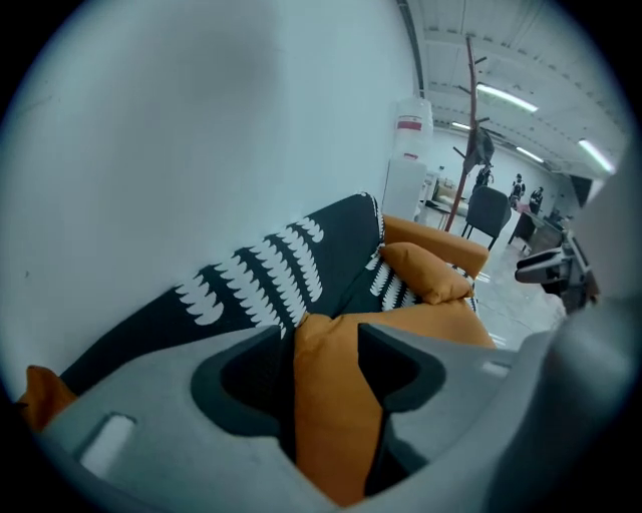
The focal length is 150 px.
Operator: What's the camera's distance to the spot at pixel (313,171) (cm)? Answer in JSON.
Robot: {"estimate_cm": 35.3}
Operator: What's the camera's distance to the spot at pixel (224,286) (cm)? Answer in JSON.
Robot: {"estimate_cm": 19.7}
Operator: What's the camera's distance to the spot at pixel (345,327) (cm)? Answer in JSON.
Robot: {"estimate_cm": 28.0}
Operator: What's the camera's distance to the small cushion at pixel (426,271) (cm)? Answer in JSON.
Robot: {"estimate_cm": 40.6}
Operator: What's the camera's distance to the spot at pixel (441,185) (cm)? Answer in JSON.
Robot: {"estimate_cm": 351.7}
